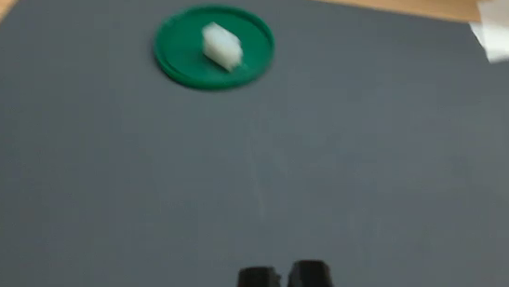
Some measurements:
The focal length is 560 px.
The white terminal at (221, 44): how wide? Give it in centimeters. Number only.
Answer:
2.3
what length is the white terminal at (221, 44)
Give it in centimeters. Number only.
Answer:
3.4
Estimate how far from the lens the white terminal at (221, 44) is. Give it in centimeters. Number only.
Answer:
39.1
